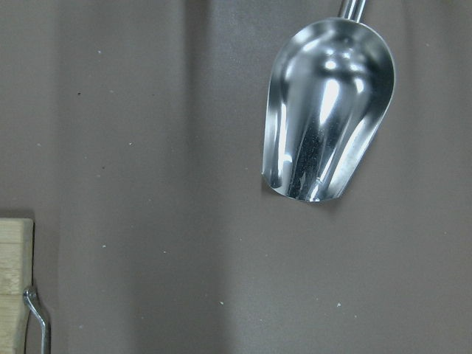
[request] What length does the metal scoop at pixel (x=328, y=110) have? Reply in plain English.
[reply] Looks like 14.9 centimeters.
[request] gripper aperture needed for the metal scoop at pixel (x=328, y=110)? Reply in plain English.
[reply] Around 9.4 centimeters, I'd say.
